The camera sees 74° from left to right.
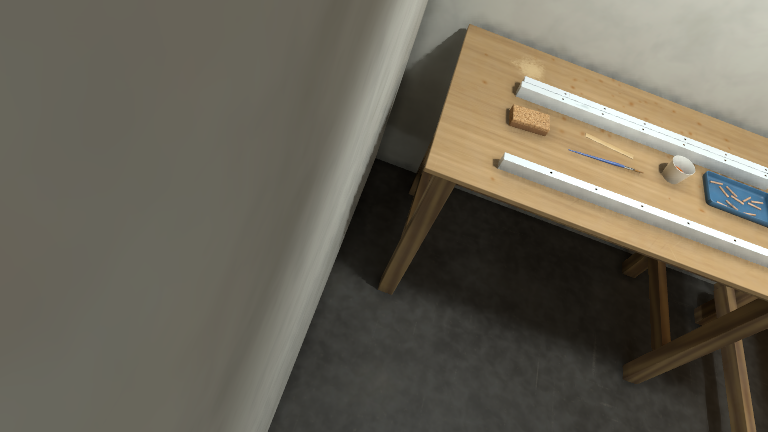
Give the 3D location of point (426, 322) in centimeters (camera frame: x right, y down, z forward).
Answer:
(16.0, 40.0, 191.3)

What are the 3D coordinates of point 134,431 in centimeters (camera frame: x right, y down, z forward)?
(-10.4, 9.0, 21.2)

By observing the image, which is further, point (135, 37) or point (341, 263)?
point (341, 263)

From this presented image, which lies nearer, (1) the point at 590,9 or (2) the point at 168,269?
(2) the point at 168,269

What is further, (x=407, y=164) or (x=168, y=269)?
(x=407, y=164)

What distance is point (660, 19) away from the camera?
149.1cm

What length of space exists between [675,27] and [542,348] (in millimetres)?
1188

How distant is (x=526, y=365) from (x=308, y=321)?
86.4 cm

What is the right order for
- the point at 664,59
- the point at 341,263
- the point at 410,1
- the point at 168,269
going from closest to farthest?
the point at 168,269, the point at 410,1, the point at 664,59, the point at 341,263

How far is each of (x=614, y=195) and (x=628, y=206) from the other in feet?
0.147

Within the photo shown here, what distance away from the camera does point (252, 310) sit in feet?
1.330

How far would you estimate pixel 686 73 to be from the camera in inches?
62.87

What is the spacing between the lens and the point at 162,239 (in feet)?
0.544

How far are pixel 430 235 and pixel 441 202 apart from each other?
71.2 centimetres

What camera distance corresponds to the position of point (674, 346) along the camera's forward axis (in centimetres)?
174.8

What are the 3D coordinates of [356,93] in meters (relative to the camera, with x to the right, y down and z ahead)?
(-0.031, -0.138, 0.572)

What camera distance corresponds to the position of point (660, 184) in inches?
56.19

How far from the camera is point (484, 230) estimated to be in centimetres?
221.2

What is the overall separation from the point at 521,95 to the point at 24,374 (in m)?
1.503

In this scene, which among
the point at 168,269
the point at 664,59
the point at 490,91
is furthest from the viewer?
the point at 664,59

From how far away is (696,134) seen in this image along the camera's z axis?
1.593 m

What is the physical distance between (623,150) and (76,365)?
1.554m

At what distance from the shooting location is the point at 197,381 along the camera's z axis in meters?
0.299
